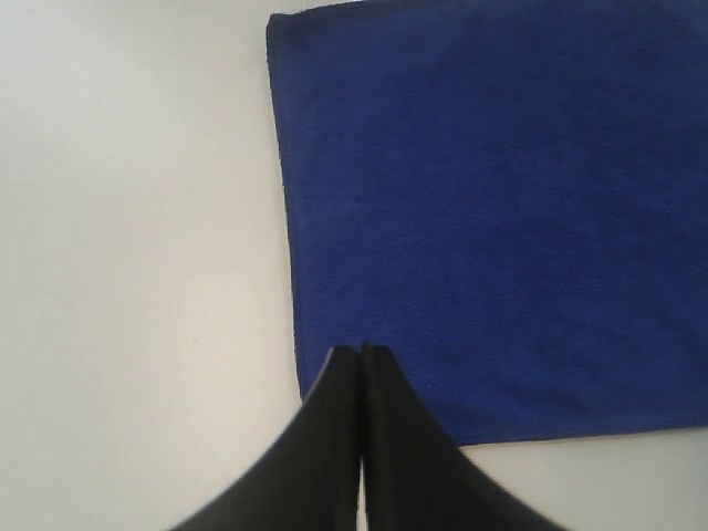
depth of the point at (482, 58)
In inches, please. Answer in a sentence.
=> I'd estimate 14.5 inches.
Camera-to-point at (454, 164) range? In inches, please. Tell me briefly.
=> Somewhere near 13.9 inches.
Tell me how far into the scene the towel @ (497, 220) sits, measured from the camera. In inches, please. Answer in a sentence.
=> That's 13.4 inches.
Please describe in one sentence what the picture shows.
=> The picture shows a dark blue cloth laid flat on a plain, pale surface, with the dark fingers of a gripper visible at the bottom edge.
Does the camera see the point at (49, 144) at a greater distance than the point at (393, 466)? Write 1 for yes and 0 for no.
=> 1
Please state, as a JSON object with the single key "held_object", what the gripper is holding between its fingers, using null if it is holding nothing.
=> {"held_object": null}
